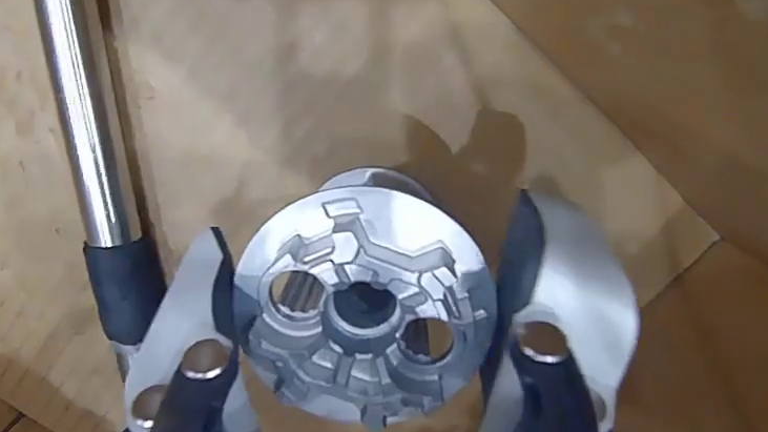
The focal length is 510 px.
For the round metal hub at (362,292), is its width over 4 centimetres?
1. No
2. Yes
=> 2
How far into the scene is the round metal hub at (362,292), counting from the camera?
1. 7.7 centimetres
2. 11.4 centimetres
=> 2
